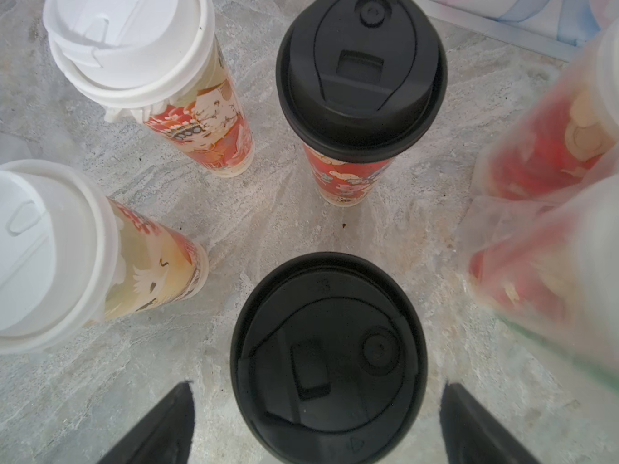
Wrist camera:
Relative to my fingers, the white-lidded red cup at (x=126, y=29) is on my left.
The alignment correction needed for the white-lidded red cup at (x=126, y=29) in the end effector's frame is 101 millimeters to the left and 102 millimeters up.
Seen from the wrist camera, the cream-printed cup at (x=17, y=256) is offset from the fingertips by 138 millimeters to the left.
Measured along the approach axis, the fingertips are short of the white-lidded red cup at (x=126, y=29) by 115 millimeters.
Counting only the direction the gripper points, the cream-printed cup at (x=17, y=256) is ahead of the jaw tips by 52 millimeters.
